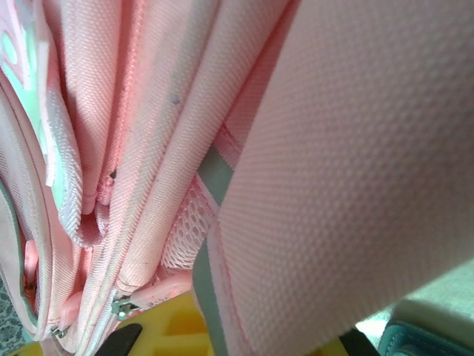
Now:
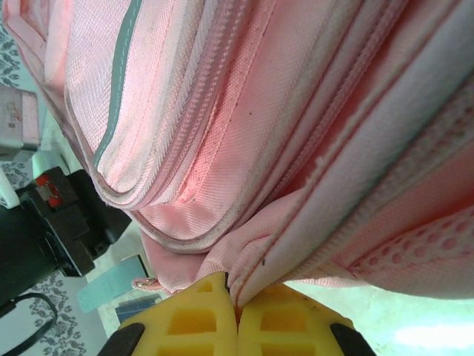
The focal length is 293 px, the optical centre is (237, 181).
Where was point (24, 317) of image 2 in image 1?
out of view
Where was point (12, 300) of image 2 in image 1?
out of view
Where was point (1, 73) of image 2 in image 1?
out of view
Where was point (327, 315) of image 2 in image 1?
on the gripper
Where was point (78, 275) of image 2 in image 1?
out of view
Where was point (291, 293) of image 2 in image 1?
on the gripper
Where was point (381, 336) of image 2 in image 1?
out of view
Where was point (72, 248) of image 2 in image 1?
out of view
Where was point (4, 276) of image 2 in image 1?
out of view
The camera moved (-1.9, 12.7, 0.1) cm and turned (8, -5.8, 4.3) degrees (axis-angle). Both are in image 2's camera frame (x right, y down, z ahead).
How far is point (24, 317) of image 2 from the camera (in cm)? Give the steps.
Same point in image 1: out of view, so can't triangulate
Estimated depth ≈ 58.9 cm
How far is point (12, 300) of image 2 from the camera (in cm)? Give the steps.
Same point in image 1: out of view, so can't triangulate
Estimated depth ≈ 17.7 cm
